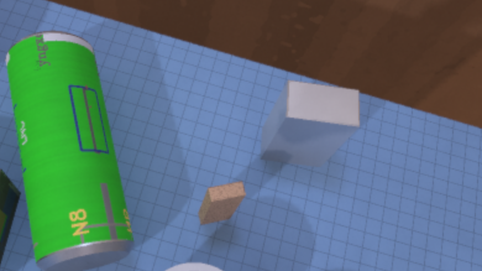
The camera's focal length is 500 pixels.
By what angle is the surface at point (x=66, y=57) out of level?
23°
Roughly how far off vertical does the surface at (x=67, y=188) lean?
86°
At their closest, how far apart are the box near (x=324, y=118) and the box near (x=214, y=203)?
1.6 inches
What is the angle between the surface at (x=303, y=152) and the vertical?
0°
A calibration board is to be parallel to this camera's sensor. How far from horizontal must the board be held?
26°
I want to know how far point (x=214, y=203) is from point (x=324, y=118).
3.0 inches
